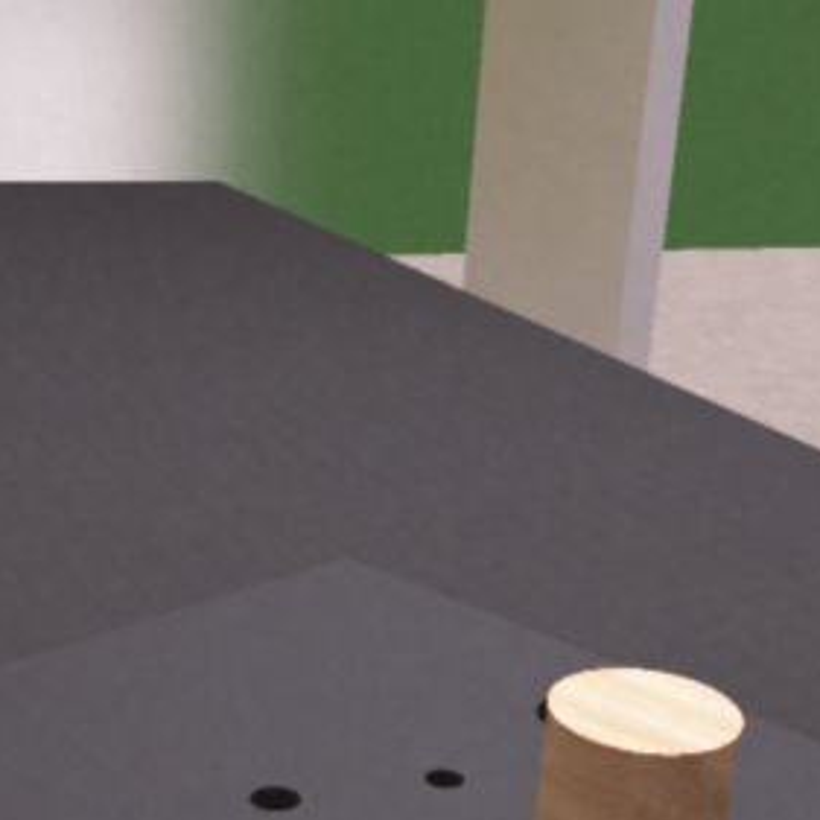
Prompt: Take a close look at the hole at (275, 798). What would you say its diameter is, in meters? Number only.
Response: 0.008

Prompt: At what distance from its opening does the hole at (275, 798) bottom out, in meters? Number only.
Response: 0.004

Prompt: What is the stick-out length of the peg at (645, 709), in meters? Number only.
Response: 0.035

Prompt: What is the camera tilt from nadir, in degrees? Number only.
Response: 75

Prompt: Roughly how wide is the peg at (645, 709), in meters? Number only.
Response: 0.025

